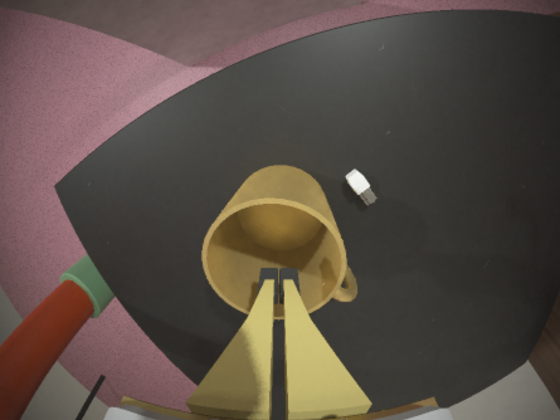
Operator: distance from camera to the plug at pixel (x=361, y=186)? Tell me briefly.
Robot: 8.1 inches.
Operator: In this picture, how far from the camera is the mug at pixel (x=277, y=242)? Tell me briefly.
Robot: Around 9.4 inches.
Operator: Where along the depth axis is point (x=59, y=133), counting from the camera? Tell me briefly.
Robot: Its depth is about 40.8 inches.
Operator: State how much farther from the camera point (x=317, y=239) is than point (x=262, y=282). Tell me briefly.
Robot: 3.4 inches.
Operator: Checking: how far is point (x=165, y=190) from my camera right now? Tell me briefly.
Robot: Close to 9.1 inches.
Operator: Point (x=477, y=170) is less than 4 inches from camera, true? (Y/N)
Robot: N
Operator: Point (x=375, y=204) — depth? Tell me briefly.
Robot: Close to 8.8 inches.
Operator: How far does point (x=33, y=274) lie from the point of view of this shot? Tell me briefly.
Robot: I'd say 59.9 inches.
